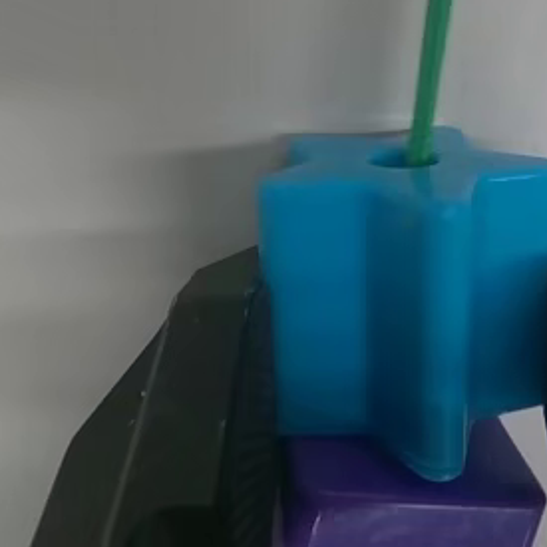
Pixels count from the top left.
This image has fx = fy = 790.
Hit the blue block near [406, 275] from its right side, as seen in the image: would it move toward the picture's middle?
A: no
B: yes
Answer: B: yes
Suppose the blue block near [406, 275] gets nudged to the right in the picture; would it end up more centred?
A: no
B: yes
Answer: A: no
